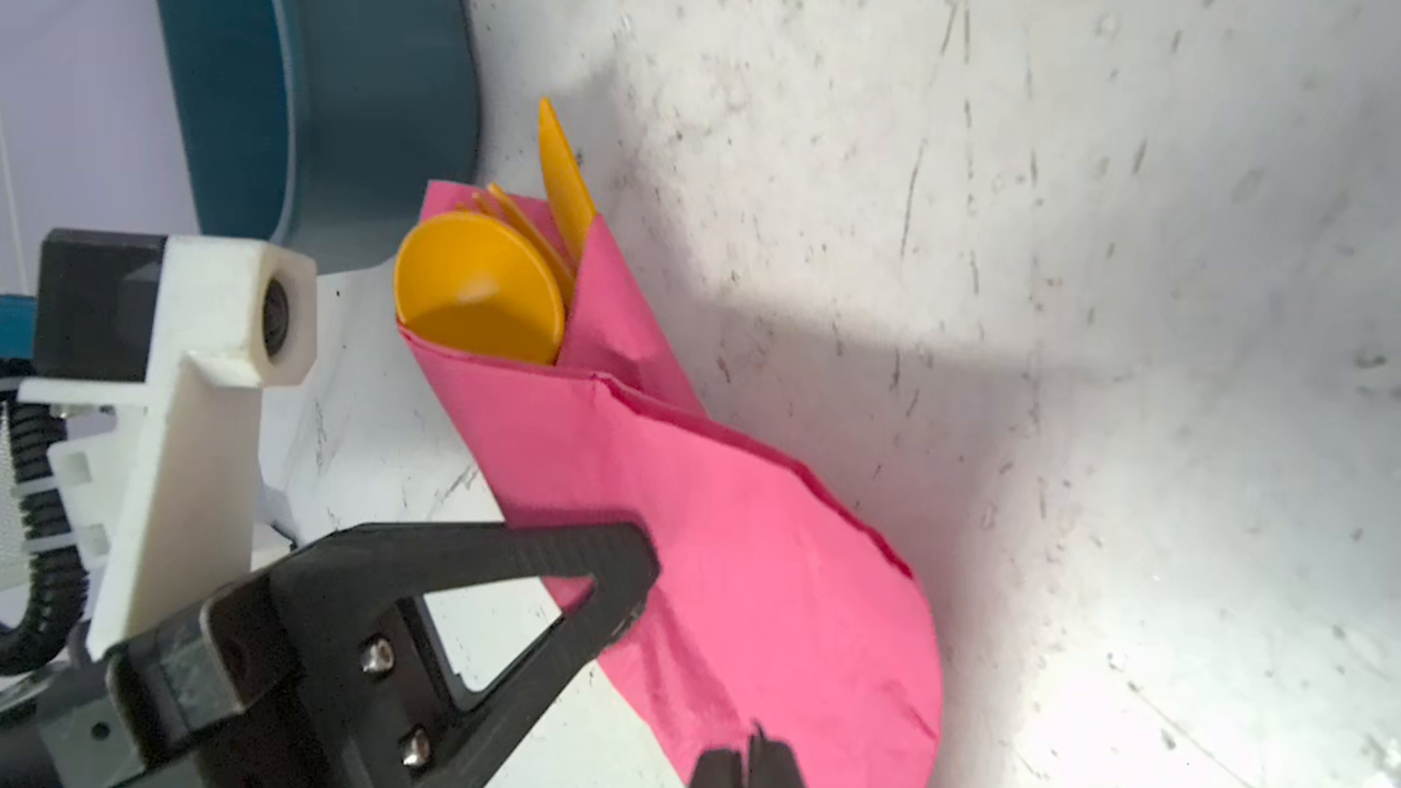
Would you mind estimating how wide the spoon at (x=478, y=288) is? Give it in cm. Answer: Looks like 4.3 cm.
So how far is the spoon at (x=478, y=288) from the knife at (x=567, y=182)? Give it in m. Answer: Just about 0.036 m.
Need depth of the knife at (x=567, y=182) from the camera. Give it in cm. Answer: About 19.8 cm.
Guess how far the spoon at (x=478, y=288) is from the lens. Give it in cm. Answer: Approximately 18.4 cm.
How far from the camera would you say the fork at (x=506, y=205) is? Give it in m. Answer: I'd estimate 0.184 m.
